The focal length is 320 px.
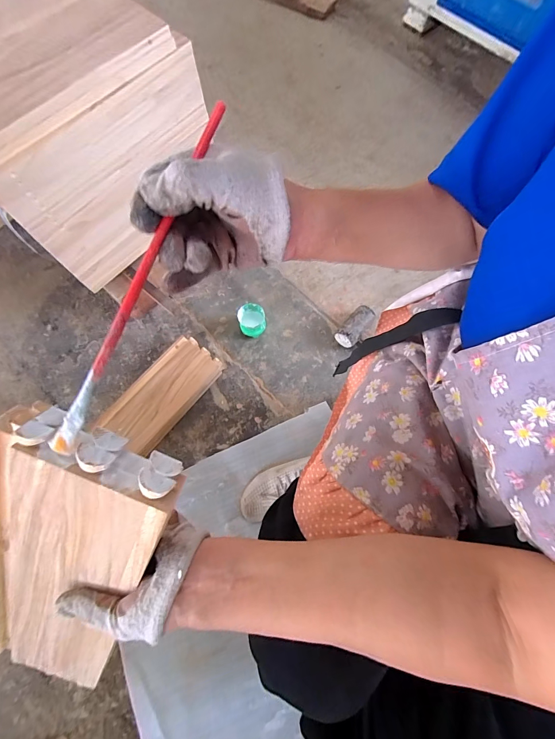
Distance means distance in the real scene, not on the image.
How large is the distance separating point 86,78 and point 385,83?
3.422ft

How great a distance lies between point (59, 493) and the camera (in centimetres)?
20.6

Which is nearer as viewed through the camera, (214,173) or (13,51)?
(214,173)

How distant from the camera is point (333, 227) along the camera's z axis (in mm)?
250

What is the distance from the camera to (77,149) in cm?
50.5

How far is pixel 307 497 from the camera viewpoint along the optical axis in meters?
0.328

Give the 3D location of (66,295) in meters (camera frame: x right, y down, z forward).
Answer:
(-0.547, -0.190, 0.853)

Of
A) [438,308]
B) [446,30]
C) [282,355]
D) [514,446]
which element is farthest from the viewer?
[446,30]

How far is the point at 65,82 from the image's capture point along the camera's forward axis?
18.08 inches

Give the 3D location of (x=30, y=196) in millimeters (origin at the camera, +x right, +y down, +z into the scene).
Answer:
(-367, -257, 493)

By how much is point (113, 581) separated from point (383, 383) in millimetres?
318

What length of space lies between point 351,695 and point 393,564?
5.08 inches

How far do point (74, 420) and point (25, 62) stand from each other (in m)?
0.586

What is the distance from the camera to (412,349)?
37.0cm

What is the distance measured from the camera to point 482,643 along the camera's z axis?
192mm

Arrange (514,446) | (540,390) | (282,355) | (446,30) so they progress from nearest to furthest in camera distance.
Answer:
(540,390)
(514,446)
(282,355)
(446,30)

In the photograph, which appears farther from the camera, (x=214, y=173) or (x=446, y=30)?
(x=446, y=30)

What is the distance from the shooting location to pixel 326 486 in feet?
1.041

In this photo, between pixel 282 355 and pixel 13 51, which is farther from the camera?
pixel 282 355

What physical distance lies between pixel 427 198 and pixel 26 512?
15.92 inches

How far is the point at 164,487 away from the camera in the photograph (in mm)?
199

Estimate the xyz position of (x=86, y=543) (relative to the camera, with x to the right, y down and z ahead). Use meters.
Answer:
(-0.135, 0.125, 0.229)

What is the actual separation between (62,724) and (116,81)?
1083 mm
